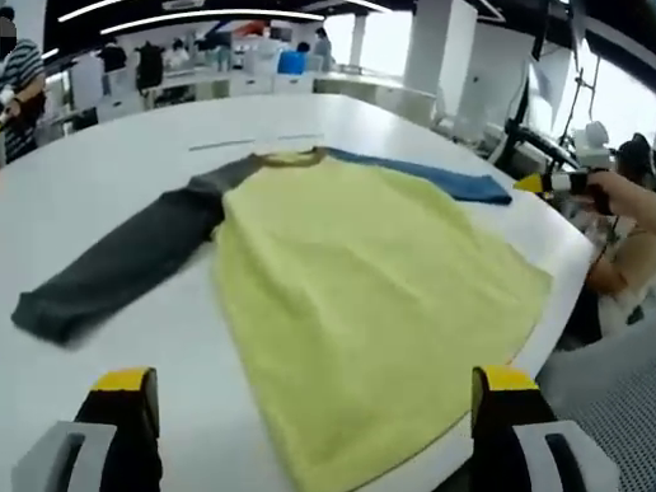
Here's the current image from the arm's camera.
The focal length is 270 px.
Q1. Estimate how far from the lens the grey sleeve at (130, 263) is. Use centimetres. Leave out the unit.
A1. 21.1

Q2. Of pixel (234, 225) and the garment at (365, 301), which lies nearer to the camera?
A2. garment at (365, 301)

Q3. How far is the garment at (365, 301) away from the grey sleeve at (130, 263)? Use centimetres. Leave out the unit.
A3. 22.6

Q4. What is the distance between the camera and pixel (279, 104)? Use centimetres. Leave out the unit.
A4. 78.9

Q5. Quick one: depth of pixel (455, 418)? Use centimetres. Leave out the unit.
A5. 14.6

